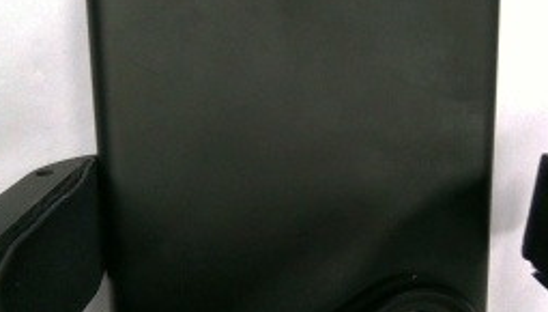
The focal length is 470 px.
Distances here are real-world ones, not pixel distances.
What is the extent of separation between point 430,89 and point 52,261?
0.066m

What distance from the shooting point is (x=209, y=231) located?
80 mm

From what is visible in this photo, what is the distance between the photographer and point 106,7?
0.247 feet

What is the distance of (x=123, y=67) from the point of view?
0.250 feet

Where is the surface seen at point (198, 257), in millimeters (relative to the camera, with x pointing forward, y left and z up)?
(81, 13, -18)

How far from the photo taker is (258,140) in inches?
3.12

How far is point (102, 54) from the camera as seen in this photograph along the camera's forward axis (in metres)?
0.076

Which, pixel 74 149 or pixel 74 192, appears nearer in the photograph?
pixel 74 192

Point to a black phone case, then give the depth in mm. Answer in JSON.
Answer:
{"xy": [295, 134], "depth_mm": 80}

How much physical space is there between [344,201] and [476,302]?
0.034 metres

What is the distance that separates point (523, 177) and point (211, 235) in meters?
0.071

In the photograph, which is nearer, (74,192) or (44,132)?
(74,192)

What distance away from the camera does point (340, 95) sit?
3.14 inches

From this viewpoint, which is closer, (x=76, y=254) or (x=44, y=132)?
(x=76, y=254)

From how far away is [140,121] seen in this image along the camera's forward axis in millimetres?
77

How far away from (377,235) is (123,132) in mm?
47

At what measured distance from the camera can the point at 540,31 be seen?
0.327ft

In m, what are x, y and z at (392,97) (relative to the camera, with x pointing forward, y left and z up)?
(0.081, -0.021, 0.010)
